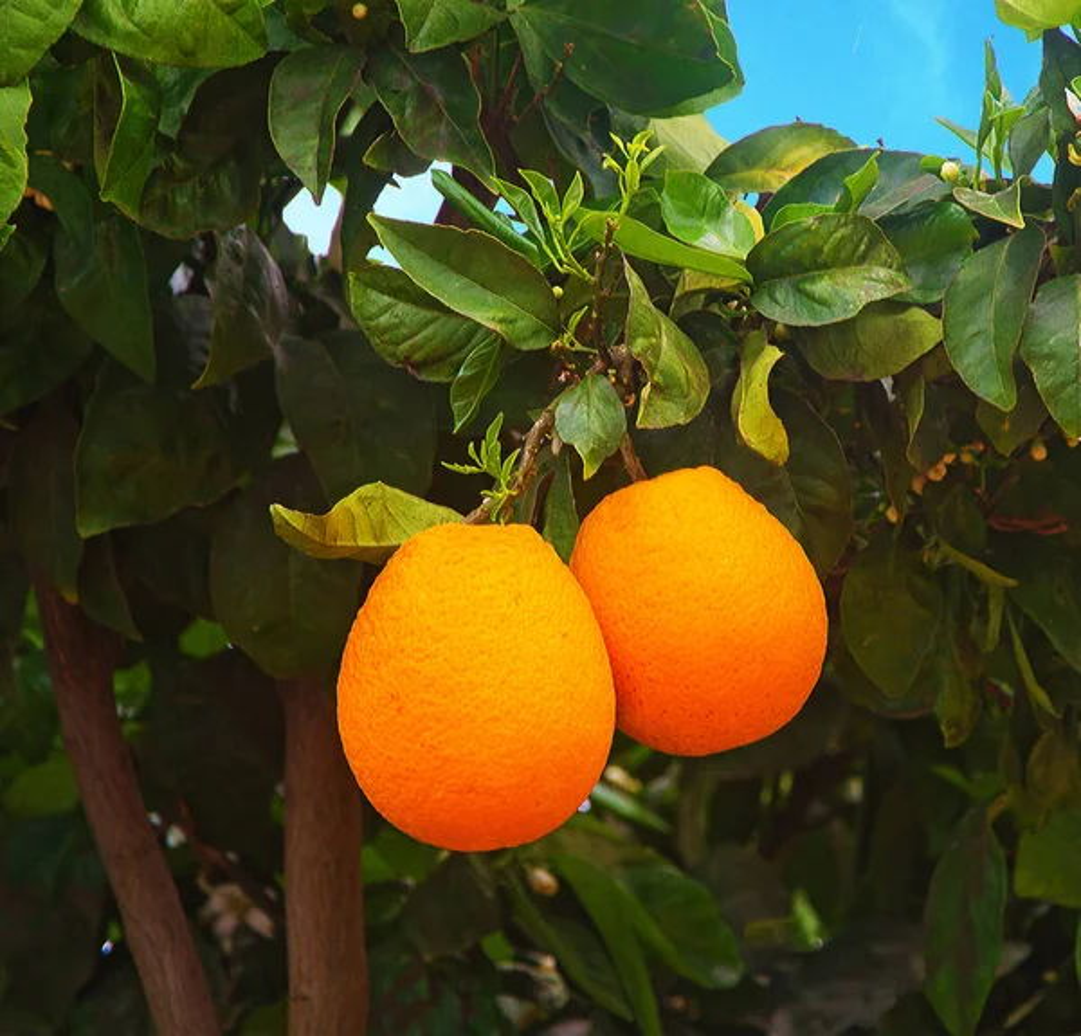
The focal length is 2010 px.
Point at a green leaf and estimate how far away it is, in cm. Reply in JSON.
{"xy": [168, 433], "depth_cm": 70.1}
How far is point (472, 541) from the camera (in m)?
0.530
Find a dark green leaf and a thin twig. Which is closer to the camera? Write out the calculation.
Dark green leaf: at (280, 581), depth ≈ 69.1 cm
Thin twig: at (548, 87), depth ≈ 61.8 cm
Comparison: 61.8 < 69.1
Closer: thin twig
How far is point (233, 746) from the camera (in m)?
0.877
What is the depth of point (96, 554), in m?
0.743
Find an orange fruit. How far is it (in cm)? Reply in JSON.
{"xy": [476, 690], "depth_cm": 51.7}
